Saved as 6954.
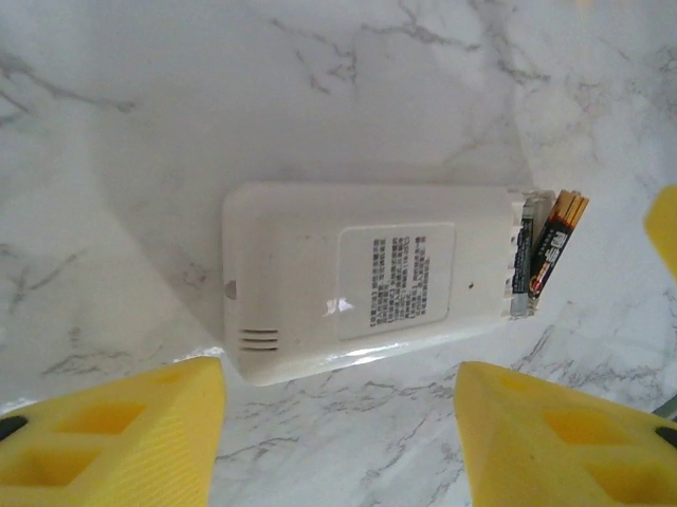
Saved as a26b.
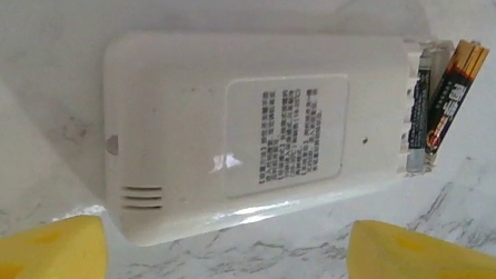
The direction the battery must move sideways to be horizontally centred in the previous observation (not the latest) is left.
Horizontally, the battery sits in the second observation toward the right.
